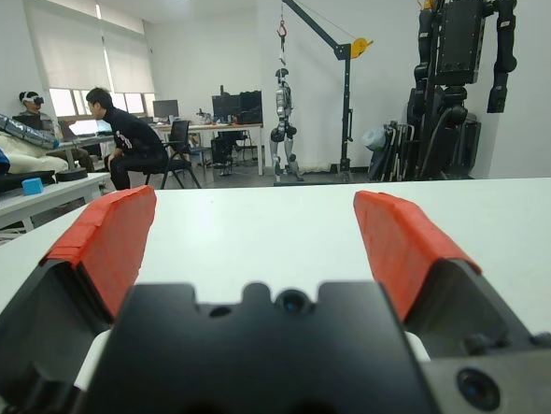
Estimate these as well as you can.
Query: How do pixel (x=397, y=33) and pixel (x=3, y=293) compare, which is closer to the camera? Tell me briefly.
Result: Looking at pixel (x=397, y=33) and pixel (x=3, y=293), what sits nearer the lens is pixel (x=3, y=293).
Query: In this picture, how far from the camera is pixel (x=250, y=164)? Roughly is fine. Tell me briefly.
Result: From where the picture was taken, pixel (x=250, y=164) is about 406 cm away.
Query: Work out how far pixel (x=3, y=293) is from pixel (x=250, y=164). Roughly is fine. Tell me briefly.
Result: The segment joining pixel (x=3, y=293) and pixel (x=250, y=164) has a length of 385 cm.
